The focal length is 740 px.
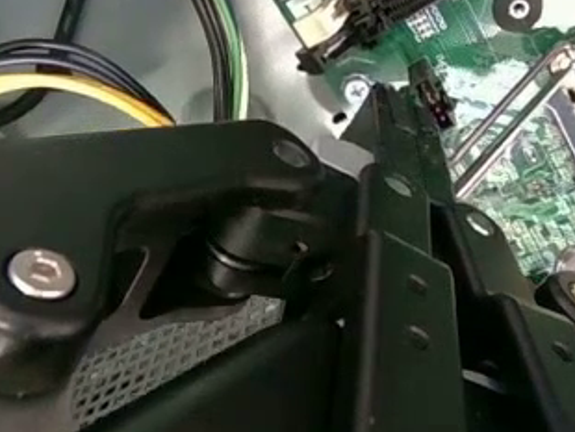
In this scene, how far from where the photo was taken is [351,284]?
0.319 ft

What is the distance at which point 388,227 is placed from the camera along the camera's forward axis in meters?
0.11

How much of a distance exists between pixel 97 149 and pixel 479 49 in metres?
0.11

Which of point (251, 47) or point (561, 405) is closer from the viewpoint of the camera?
point (561, 405)

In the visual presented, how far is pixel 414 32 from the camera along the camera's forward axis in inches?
6.92

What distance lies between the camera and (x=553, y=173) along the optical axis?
0.19 metres

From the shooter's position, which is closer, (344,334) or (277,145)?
(344,334)

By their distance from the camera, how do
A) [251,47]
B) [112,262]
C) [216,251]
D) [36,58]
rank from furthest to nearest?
[251,47] → [36,58] → [216,251] → [112,262]

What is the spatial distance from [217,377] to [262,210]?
40mm

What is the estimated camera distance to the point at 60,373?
79 mm

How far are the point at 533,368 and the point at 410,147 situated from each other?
0.06m

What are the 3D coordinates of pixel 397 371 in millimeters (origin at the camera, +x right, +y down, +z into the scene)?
(12, 17, 80)

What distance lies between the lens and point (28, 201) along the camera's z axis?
0.280 ft

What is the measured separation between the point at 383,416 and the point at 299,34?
0.351 ft

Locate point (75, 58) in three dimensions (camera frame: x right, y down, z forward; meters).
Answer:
(-0.041, -0.031, 0.146)

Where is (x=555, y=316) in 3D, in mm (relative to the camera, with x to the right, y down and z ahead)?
(40, 15, 107)

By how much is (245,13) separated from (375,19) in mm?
38

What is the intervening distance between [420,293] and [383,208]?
2.3cm

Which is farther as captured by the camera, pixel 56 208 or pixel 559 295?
pixel 559 295

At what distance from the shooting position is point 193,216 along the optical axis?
0.348ft

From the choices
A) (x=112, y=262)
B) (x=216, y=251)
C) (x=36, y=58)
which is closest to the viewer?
(x=112, y=262)

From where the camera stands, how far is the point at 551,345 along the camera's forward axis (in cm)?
9.7

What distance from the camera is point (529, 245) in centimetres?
20.6
